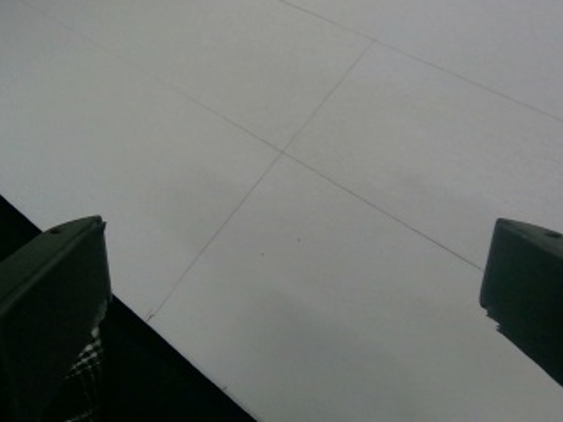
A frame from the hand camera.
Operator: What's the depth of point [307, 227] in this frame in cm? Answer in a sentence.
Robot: The depth of point [307, 227] is 18.9 cm.
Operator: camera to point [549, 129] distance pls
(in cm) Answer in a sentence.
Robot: The picture puts point [549, 129] at a depth of 20.2 cm.
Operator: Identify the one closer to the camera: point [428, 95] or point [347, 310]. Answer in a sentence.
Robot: When point [428, 95] and point [347, 310] are compared by distance to the camera, the closer is point [347, 310].
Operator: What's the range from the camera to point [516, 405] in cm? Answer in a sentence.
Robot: Relative to the camera, point [516, 405] sits at a depth of 15.7 cm.
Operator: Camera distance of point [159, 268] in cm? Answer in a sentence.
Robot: Point [159, 268] is at a depth of 18.5 cm.
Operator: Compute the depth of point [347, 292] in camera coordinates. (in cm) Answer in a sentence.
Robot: The distance from the camera to point [347, 292] is 17.6 cm.
